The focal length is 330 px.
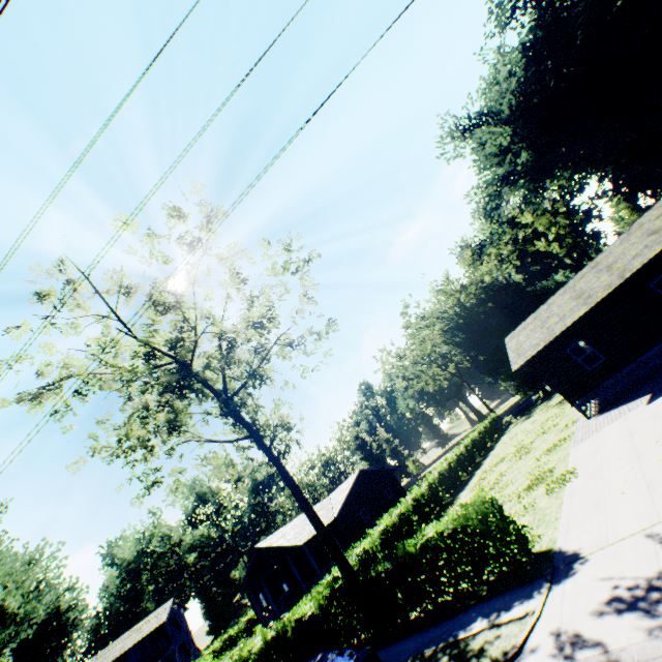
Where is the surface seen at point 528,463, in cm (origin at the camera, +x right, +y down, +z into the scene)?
(1185, 799, 1991)

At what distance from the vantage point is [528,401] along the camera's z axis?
4394cm

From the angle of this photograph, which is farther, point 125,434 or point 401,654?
point 125,434

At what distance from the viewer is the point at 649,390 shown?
15.9 metres

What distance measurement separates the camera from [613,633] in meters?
5.67

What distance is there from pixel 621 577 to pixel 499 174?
49.8m

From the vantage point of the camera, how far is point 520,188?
3628 centimetres

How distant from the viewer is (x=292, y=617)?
1463 centimetres

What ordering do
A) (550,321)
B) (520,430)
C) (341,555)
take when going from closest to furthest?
(341,555), (550,321), (520,430)

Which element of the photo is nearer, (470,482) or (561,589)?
(561,589)

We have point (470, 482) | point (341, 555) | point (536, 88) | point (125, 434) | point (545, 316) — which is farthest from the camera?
point (536, 88)

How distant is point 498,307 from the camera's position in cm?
4541

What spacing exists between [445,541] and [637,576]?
207 inches

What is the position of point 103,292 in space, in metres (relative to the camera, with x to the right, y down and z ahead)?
(-11.91, -2.03, 17.36)

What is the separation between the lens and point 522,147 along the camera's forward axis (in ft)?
124

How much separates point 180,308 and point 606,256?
25.9 m

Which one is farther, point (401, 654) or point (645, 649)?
point (401, 654)

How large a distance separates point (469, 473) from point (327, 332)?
77.3ft

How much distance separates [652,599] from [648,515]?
2.91 meters

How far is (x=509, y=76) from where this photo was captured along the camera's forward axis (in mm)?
36312

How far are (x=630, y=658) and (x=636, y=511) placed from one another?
442 centimetres

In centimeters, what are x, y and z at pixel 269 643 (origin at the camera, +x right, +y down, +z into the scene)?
(-295, 1501, 1588)

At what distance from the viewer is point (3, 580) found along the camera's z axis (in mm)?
22656
